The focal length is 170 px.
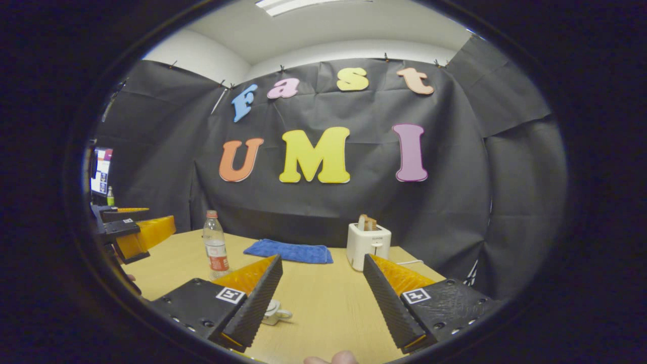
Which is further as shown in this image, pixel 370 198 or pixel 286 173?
pixel 286 173

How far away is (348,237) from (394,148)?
49.1 centimetres

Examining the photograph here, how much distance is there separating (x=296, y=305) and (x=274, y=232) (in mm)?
526

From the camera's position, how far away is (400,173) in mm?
643

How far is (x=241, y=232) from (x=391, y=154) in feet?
3.00

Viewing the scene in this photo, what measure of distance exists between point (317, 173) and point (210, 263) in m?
0.62

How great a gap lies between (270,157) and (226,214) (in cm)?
47.4

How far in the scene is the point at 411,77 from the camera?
67.2 cm

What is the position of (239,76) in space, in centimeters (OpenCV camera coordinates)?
(-91.4, -132.0, 112.6)

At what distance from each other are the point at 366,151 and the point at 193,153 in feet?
4.08

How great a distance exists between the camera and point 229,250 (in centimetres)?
55.7

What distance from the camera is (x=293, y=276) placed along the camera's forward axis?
429 millimetres

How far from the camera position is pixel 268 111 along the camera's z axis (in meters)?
0.89

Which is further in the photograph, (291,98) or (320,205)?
(291,98)

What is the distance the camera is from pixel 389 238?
467 millimetres

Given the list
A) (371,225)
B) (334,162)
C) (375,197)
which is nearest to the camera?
(371,225)

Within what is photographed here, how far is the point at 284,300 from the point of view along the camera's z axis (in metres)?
0.29

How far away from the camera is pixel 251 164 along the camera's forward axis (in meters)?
0.85

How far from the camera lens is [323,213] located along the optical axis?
728 millimetres

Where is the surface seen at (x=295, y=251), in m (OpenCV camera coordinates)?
(-0.124, 0.308, 0.614)

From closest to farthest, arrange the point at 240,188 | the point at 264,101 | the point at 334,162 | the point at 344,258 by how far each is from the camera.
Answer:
1. the point at 344,258
2. the point at 334,162
3. the point at 240,188
4. the point at 264,101

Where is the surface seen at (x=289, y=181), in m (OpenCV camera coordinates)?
(-0.179, -0.027, 0.793)

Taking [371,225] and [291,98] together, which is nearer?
[371,225]
